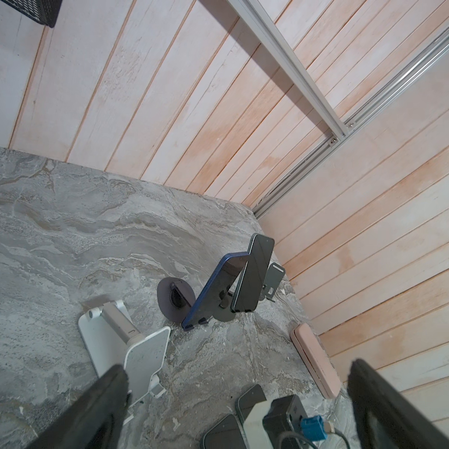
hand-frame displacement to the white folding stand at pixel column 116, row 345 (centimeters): left: 16.2, down: 19.4 and forward: 18.3
